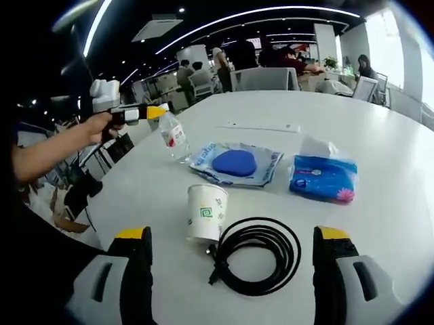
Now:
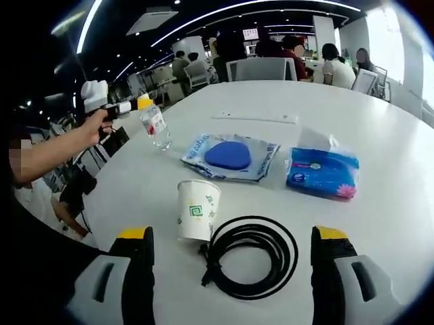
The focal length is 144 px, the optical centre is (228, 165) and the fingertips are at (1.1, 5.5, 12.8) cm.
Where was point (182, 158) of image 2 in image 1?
[190, 165]
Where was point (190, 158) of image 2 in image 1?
[198, 165]
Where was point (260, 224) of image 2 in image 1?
[265, 225]
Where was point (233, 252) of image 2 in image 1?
[240, 251]
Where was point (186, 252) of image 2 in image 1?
[195, 251]
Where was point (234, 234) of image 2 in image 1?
[242, 235]
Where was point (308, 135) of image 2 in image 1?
[309, 143]
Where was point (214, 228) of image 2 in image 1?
[223, 229]
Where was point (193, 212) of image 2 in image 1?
[204, 214]
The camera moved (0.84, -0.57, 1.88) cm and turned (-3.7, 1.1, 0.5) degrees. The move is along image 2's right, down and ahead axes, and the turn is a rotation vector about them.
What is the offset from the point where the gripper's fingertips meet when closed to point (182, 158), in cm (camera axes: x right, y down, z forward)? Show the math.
Match in image 1: (190, 165)
Lens distortion: small
Without the rotation = (190, 165) rotated by (3.7, -1.1, -0.5) degrees = (187, 156)
Parallax in x = 187 − 182 = 5 px, too small to triangulate
Estimated depth ≈ 34.1 cm
Right of the camera ≈ -11.2 cm
Down from the camera ≈ -1.6 cm
From the fingertips = (right, down, depth) − fingertips = (-11.2, -1.6, 34.1) − (1.1, 5.5, 12.8) = (-12.3, -7.1, 21.3) cm
If I closed now, would that point be between the fingertips? no
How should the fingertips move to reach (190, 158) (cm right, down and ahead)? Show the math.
Match in image 1: (198, 165)
Lens distortion: small
Without the rotation = (198, 165) rotated by (3.7, -1.1, -0.5) degrees = (195, 156)
Parallax in x = 195 − 190 = 5 px, too small to triangulate
Estimated depth ≈ 34.2 cm
Right of the camera ≈ -9.3 cm
Down from the camera ≈ -1.6 cm
From the fingertips = (right, down, depth) − fingertips = (-9.3, -1.6, 34.2) − (1.1, 5.5, 12.8) = (-10.4, -7.1, 21.4) cm
If I closed now, would that point be between the fingertips? no
